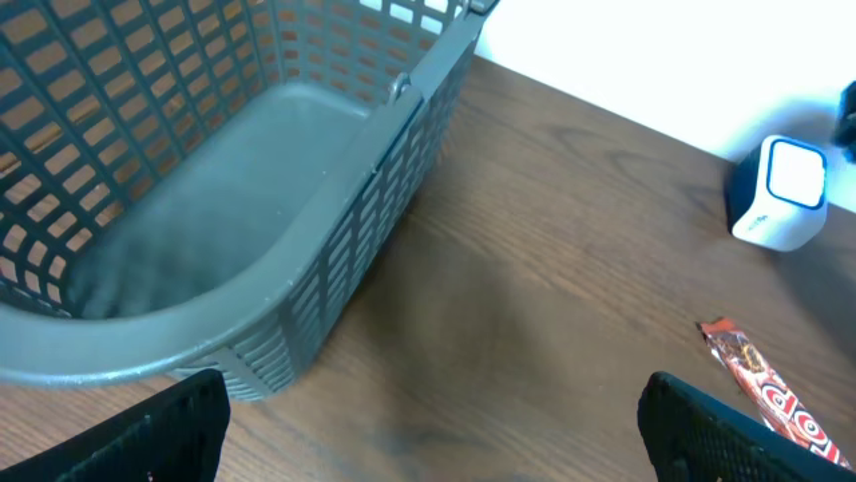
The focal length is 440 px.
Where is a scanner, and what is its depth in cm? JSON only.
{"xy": [784, 194], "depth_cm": 51.7}
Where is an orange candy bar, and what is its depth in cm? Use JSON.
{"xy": [768, 388], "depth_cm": 43.8}
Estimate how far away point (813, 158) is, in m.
0.532
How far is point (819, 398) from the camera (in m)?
0.455
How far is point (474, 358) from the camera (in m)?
0.428
